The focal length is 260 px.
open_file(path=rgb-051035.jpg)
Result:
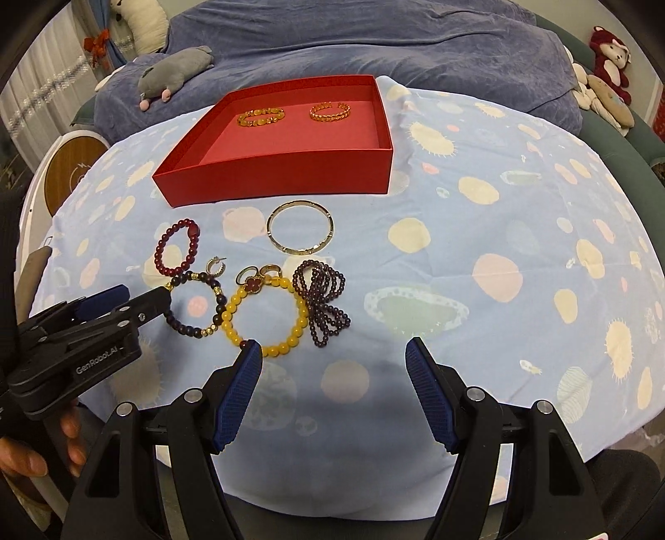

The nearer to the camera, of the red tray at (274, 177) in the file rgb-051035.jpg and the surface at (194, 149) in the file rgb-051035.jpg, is the red tray at (274, 177) in the file rgb-051035.jpg.
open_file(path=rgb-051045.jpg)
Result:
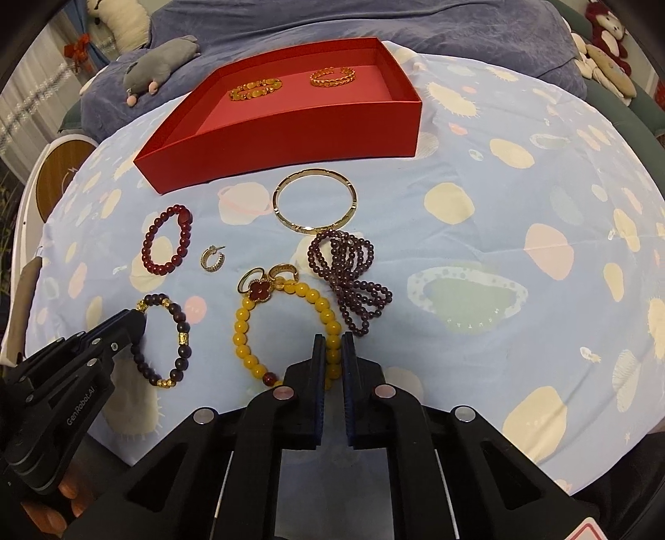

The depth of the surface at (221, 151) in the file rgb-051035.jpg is 0.296 meters.
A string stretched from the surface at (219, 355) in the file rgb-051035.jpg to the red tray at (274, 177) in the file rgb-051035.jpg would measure 0.156 meters.
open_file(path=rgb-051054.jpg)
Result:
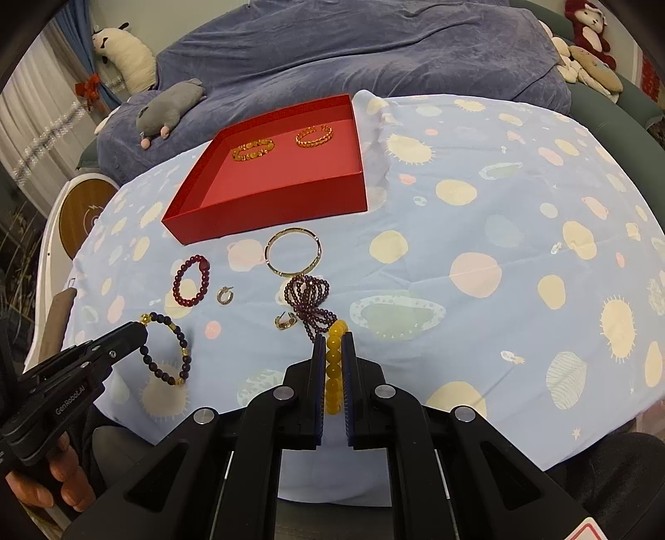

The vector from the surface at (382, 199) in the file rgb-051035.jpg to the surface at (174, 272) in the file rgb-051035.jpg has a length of 0.201 meters.
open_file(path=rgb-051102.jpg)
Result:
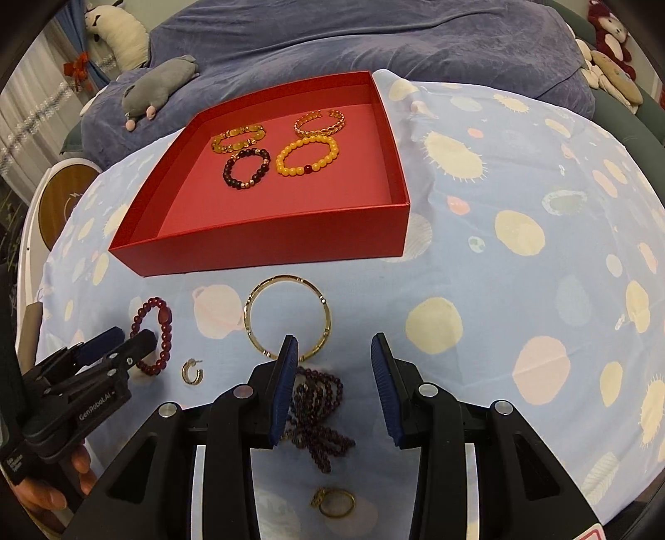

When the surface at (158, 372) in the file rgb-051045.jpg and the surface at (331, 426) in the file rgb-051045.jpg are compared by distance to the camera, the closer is the surface at (331, 426) in the file rgb-051045.jpg.
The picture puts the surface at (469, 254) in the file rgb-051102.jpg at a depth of 0.158 meters.
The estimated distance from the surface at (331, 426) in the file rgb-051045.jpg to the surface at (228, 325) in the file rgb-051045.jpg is 0.080 meters.
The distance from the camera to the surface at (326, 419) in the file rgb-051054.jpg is 0.163 meters.
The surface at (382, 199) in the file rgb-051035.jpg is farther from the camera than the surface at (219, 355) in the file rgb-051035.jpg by 0.058 meters.
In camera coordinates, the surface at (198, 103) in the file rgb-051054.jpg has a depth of 0.963 meters.
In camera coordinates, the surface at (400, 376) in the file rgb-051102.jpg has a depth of 0.090 meters.
